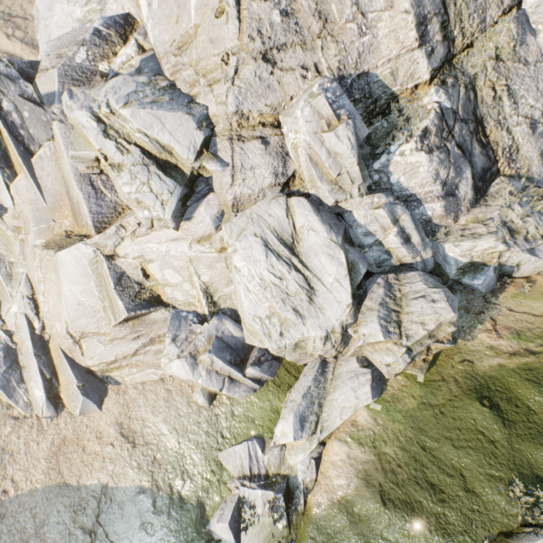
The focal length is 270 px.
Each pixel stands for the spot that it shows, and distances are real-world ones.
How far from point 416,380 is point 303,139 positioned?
950cm

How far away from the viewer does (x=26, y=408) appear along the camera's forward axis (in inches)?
537

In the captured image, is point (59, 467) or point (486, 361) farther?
point (59, 467)

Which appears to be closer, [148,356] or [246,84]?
[246,84]

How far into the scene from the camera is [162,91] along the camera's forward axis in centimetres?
1055

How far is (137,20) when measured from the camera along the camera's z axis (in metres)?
11.3

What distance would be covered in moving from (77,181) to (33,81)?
468 cm

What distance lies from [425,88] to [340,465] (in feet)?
45.3

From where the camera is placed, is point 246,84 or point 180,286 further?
point 180,286

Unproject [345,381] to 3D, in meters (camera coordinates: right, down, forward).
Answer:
(2.93, 4.33, 10.71)

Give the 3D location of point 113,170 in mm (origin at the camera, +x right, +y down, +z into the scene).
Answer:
(-6215, -3982, 10664)

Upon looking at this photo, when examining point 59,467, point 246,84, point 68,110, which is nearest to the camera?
point 246,84

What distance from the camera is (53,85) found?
452 inches

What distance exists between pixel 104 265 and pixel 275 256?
25.9ft

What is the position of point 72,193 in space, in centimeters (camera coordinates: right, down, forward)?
(-883, -344, 1205)

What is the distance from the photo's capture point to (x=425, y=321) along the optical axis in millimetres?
8906

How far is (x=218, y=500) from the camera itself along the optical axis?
10820 mm

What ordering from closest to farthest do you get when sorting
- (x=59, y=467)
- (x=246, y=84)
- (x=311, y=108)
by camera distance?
(x=311, y=108) < (x=246, y=84) < (x=59, y=467)

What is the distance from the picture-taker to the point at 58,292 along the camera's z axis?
504 inches

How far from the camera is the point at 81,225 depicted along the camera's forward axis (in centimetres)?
1226

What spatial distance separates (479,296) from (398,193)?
498 centimetres

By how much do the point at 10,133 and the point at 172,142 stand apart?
7.85 m

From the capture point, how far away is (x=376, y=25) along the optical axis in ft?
30.2
